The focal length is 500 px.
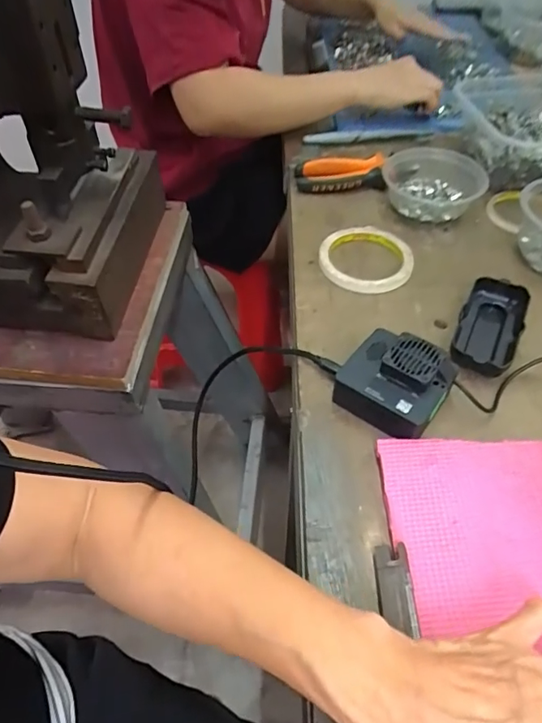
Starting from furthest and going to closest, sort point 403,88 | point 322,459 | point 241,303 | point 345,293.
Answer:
point 241,303 > point 403,88 > point 345,293 > point 322,459

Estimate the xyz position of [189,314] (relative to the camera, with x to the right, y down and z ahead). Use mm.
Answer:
(-126, -72, 773)

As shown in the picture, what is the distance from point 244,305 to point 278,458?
38.5 centimetres

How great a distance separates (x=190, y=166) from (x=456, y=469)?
63.1 centimetres

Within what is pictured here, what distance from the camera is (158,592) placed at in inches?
11.37

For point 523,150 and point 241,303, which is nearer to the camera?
point 523,150

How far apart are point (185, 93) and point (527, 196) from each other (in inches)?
16.48

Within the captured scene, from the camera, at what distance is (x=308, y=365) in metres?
0.441

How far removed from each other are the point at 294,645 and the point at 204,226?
0.769 meters

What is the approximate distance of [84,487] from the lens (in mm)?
284

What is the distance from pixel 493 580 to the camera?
322mm

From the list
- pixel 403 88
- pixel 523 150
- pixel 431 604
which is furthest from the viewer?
pixel 403 88

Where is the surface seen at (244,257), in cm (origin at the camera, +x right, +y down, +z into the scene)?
(-4.9, -19.2, 92.9)

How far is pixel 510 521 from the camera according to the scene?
13.63 inches

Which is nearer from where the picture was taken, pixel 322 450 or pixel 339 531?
pixel 339 531

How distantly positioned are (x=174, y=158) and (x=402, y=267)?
451mm

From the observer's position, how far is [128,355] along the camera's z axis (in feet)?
1.609

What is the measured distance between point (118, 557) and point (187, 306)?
19.79 inches

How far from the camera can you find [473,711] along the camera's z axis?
224 millimetres

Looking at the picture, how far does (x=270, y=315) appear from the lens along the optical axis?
4.183 ft

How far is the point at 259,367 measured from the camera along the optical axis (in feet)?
4.102

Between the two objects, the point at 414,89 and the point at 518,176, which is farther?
the point at 414,89

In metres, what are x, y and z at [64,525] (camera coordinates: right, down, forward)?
(-0.119, 0.094, 0.289)
